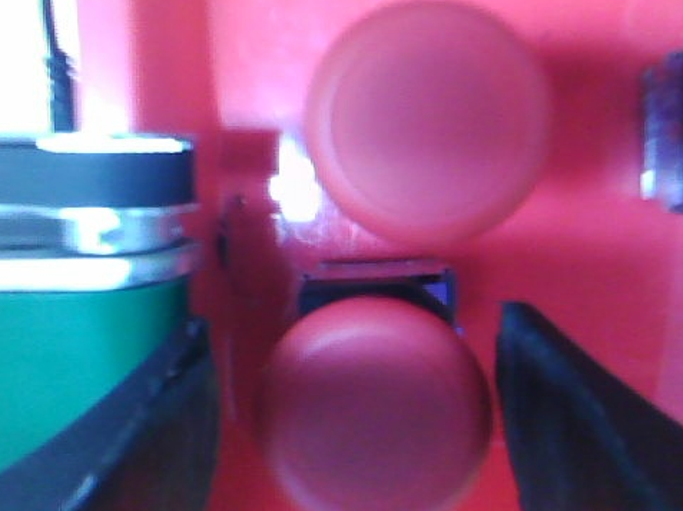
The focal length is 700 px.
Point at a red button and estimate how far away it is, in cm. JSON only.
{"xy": [374, 427], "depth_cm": 10.9}
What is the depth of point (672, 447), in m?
0.07
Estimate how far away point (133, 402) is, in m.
0.09
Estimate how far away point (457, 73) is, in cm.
10.5
